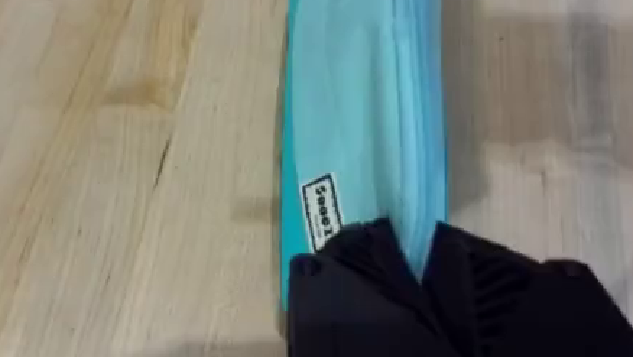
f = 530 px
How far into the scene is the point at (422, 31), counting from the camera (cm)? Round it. Its depth is about 20 cm.
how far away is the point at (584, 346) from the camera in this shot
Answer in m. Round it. Estimated at 0.13 m.
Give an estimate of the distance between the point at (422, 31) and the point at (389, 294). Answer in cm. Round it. That's roughly 10 cm.
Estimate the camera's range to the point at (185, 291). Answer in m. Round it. It's roughly 0.26 m from the lens.
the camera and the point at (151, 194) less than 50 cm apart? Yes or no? yes
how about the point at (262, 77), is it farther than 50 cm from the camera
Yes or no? no
